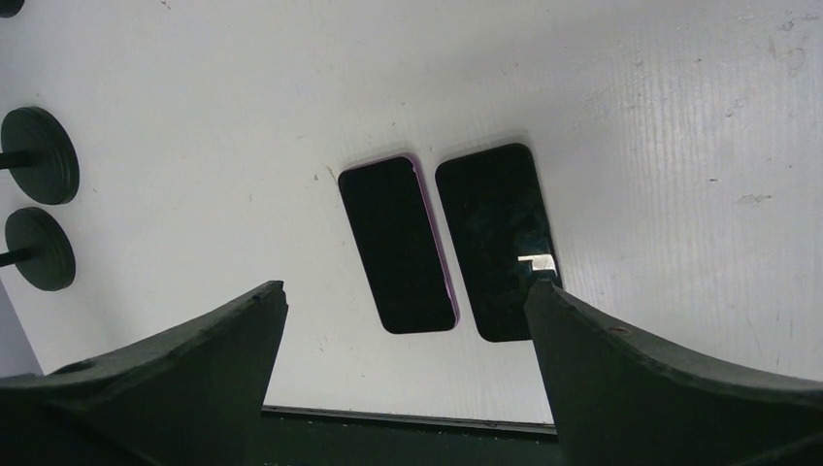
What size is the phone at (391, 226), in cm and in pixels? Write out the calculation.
Physical size ≈ 14.6 cm
Endpoints: (374, 163), (421, 332)
Size in pixels = √((421 − 374)² + (332 − 163)²) = 175 px
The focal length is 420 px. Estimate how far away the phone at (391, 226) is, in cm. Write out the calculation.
Depth = focal length × physical size ÷ size in pixels = 420 × 14.6 ÷ 175 = 35.0 cm
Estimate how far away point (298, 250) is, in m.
0.391
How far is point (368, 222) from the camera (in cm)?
34.5
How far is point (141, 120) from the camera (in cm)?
42.3
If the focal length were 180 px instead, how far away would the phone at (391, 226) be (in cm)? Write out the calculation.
Depth = focal length × physical size ÷ size in pixels = 180 × 14.6 ÷ 175 = 15.0 cm
